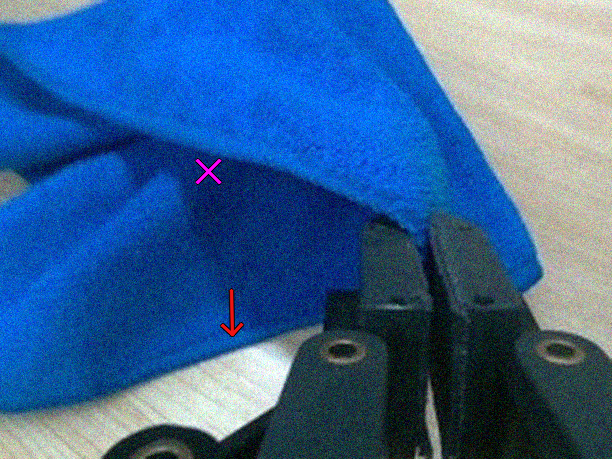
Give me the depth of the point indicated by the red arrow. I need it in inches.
6.9 in
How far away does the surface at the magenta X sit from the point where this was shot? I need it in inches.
6.9 in
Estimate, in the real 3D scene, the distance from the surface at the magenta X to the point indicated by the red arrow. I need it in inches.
1.9 in
